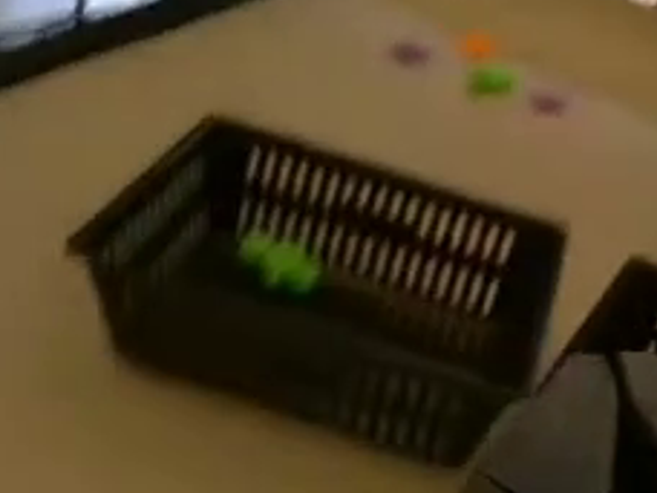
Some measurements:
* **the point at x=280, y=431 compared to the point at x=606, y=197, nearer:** point at x=280, y=431
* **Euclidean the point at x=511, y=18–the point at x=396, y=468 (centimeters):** 46.7
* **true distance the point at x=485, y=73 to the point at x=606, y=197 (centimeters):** 13.9
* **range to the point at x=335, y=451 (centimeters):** 32.8
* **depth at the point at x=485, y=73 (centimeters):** 60.0
